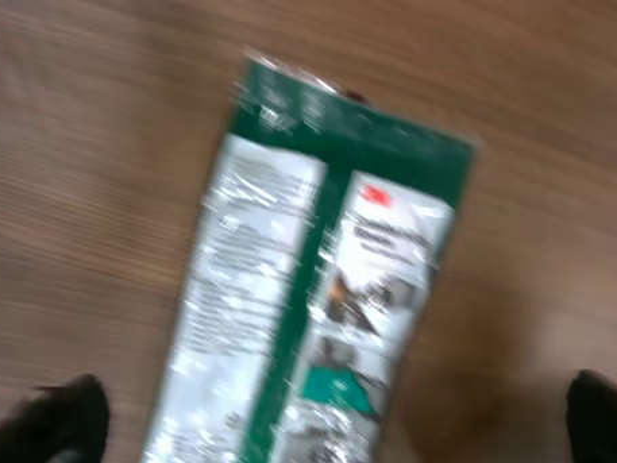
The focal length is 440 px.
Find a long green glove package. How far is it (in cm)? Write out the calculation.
Position in the image: (334, 197)
Opposite edges: (190, 268), (409, 337)
Size in the image = √((409 − 190)² + (337 − 268)²) = 230 px
Physical size ≈ 13.1 cm
Depth = focal length × physical size ÷ size in the image = 440 × 13.1 ÷ 230 = 25.1 cm
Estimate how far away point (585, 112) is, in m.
0.285
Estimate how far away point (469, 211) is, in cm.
27.4
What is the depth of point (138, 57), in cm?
23.3
